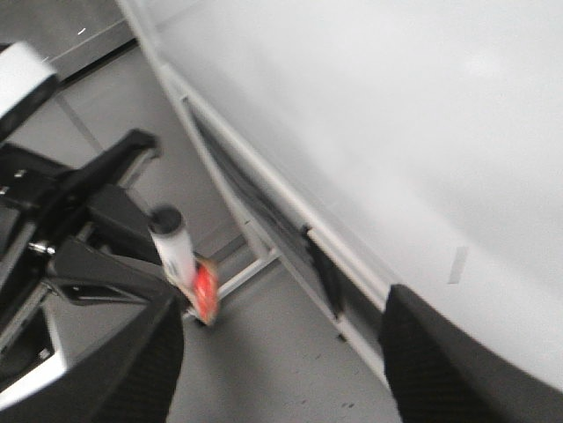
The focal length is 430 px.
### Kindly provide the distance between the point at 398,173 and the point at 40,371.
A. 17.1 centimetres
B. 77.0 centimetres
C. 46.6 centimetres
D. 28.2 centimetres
C.

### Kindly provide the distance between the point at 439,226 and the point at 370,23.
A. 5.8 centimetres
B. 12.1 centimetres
B.

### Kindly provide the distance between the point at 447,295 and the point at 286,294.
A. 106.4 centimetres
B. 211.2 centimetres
A.

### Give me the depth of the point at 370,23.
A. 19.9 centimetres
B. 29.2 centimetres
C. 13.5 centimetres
A.

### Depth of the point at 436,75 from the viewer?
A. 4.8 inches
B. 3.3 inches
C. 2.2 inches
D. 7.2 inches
D.

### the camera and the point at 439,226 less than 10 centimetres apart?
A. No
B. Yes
A.

